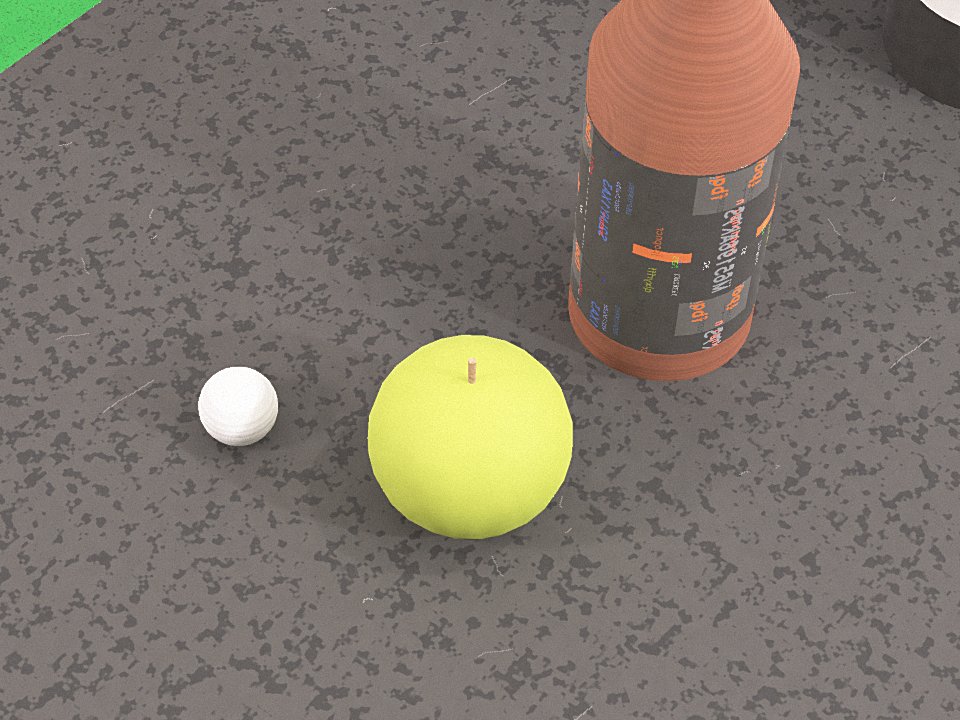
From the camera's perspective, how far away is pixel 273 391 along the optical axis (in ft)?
2.315

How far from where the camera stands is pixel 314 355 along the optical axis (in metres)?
0.738

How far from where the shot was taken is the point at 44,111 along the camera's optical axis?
80.5 centimetres

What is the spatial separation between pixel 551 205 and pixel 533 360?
0.121 metres

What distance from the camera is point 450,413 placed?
0.652 m

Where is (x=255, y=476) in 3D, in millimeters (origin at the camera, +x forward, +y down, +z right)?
(707, 38, -74)

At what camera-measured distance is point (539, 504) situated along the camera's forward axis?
0.669 m

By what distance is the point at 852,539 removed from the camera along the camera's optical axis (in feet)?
2.285

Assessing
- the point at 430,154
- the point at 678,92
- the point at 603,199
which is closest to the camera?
the point at 678,92

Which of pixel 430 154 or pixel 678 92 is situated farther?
pixel 430 154

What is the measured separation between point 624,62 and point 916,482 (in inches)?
7.06

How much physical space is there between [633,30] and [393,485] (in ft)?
0.516

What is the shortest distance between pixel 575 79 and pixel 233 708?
29.3 centimetres

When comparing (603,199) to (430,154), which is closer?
(603,199)

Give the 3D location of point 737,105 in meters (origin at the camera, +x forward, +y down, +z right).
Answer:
(0.635, -0.075, 0.076)

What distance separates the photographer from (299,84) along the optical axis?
32.14 inches

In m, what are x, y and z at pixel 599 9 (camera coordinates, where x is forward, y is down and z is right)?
(0.845, -0.138, 0.047)

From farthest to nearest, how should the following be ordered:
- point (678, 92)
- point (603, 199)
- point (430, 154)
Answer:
point (430, 154)
point (603, 199)
point (678, 92)

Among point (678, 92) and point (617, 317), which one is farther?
point (617, 317)

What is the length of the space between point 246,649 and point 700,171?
0.204 metres

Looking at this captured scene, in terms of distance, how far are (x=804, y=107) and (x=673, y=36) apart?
19.9 cm

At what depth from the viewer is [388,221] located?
0.775 m

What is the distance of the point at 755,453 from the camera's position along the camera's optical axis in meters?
0.716
